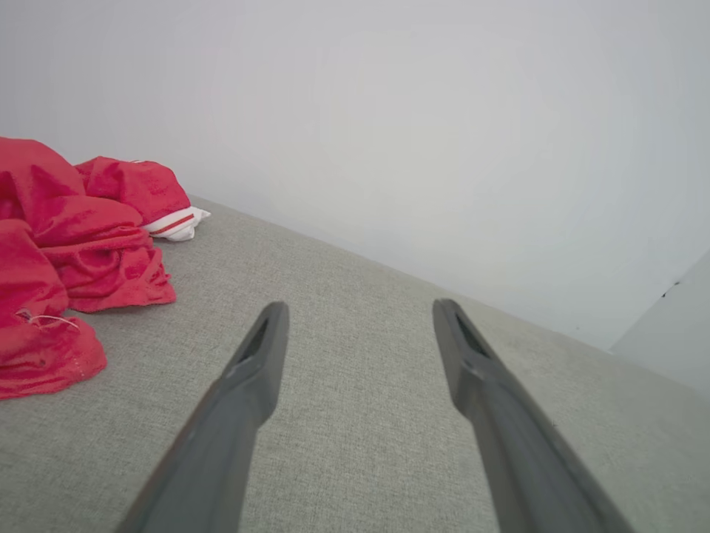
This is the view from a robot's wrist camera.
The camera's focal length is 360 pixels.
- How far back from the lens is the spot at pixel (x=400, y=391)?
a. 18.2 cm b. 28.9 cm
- b.
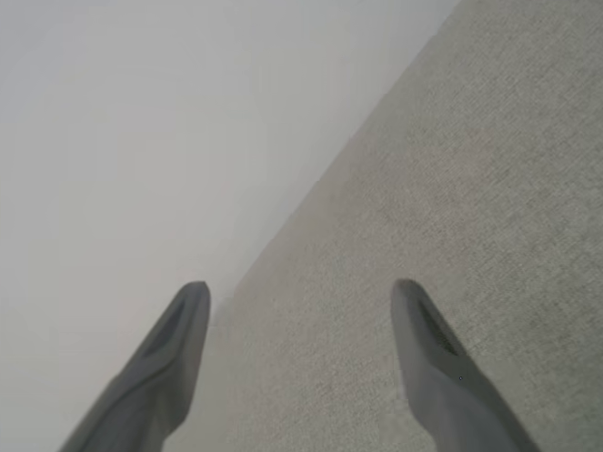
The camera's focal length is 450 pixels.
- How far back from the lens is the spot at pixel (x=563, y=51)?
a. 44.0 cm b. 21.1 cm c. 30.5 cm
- b.
